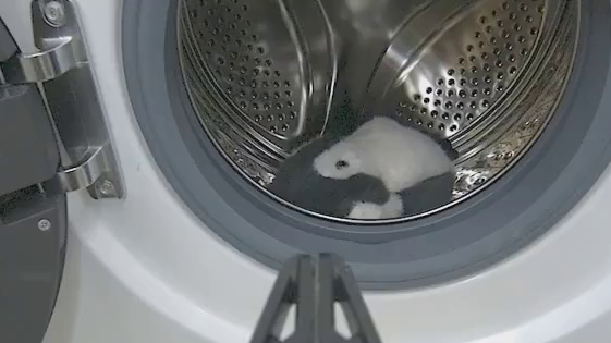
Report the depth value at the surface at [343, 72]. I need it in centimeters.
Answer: 72.9
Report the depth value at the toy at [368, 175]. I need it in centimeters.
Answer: 56.9
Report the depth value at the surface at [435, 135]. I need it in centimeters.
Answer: 65.9
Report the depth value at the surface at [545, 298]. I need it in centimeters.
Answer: 41.8
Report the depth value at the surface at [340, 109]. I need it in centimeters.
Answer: 73.3
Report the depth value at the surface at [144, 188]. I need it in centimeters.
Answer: 40.9
